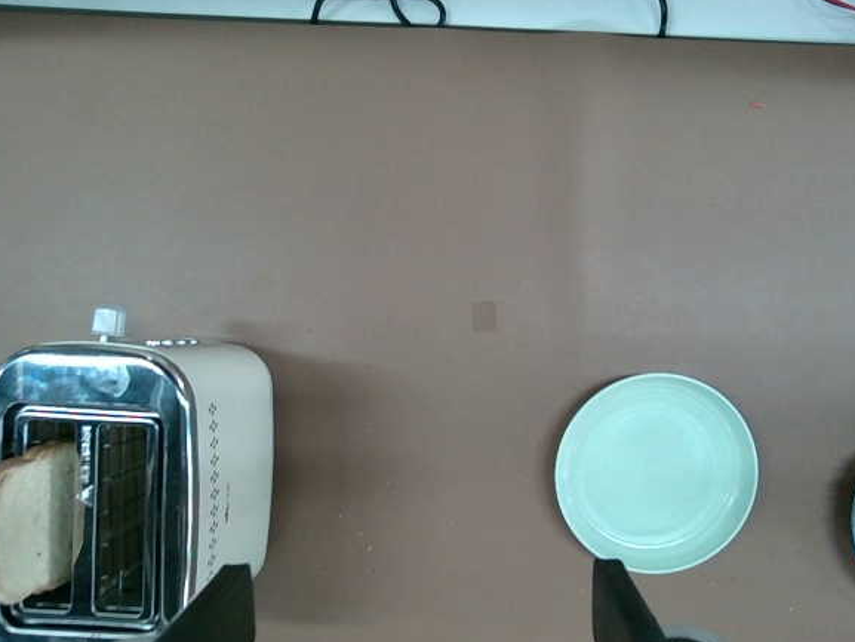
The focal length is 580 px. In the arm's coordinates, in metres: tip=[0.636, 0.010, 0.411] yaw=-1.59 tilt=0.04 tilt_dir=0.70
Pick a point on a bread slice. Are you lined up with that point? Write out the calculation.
Bread slice: at (31, 513)
Where the gripper would land: (465, 396)
Error right in the picture ≈ -0.295 m
Error up in the picture ≈ -0.053 m
Picture right, in the arm's axes = (cos(yaw), sin(yaw)) = (cos(-1.59), sin(-1.59)) = (-0.019, -1.000)
Picture up, in the arm's axes = (-sin(yaw), cos(yaw)) = (1.000, -0.019)
Move = error right · picture right + error up · picture up = -0.295 · (-0.019, -1.000) + (-0.053) · (1.000, -0.019) = (-0.047, 0.296) m
Target = tip + move = (0.636, 0.010) + (-0.047, 0.296) = (0.589, 0.306) m
Distance to move = √((-0.047)² + 0.296²) = 0.300 m
Lined up (within 0.02 m)? 0.300 ≥ 0.02, so no
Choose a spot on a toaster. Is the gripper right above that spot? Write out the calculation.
Toaster: at (166, 418)
Where the gripper would land: (465, 396)
Error right in the picture ≈ -0.205 m
Error up in the picture ≈ 0.010 m, after correcting for the viewing angle (in raw pixels, the point is below the landing spot)
Picture right, in the arm's axes = (cos(yaw), sin(yaw)) = (cos(-1.59), sin(-1.59)) = (-0.019, -1.000)
Picture up, in the arm's axes = (-sin(yaw), cos(yaw)) = (1.000, -0.019)
Move = error right · picture right + error up · picture up = -0.205 · (-0.019, -1.000) + 0.010 · (1.000, -0.019) = (0.014, 0.205) m
Target = tip + move = (0.636, 0.010) + (0.014, 0.205) = (0.650, 0.215) m
Distance to move = √(0.014² + 0.205²) = 0.205 m
Lined up (within 0.02 m)? 0.205 ≥ 0.02, so no
